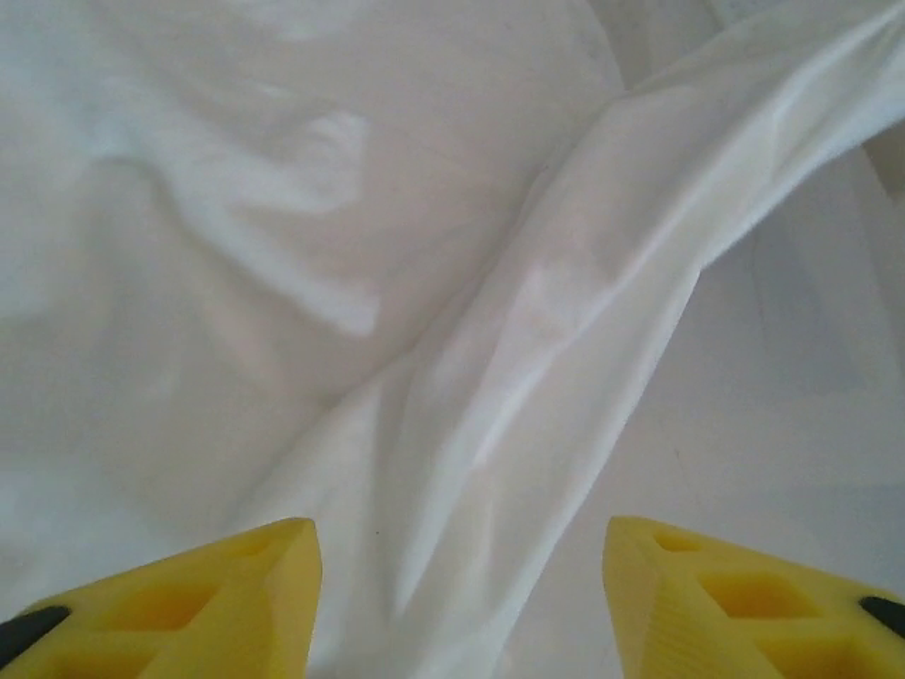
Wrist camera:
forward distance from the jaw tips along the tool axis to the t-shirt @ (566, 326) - 10.3 centimetres
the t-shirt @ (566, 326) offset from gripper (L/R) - right: 3.6 centimetres
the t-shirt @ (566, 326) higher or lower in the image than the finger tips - higher
